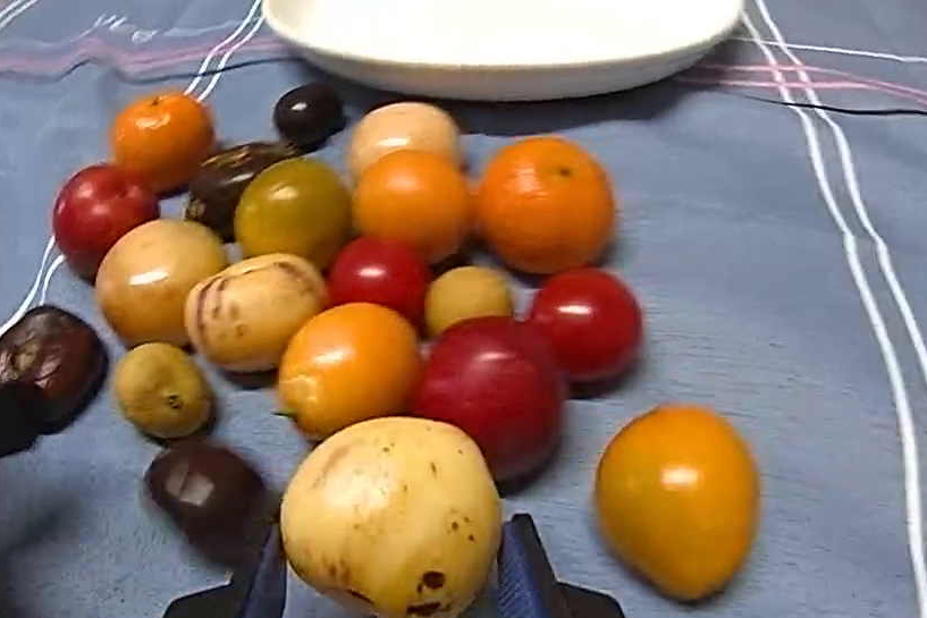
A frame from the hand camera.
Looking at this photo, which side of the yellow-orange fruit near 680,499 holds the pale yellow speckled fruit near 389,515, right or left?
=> Left.
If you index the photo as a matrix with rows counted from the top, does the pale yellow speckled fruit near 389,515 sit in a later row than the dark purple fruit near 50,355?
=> Yes.
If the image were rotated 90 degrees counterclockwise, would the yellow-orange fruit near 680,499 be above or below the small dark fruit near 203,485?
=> Above.
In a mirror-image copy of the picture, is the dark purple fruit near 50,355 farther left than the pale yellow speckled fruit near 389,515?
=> No.
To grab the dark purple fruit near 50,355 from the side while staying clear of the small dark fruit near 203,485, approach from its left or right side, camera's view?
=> Left.
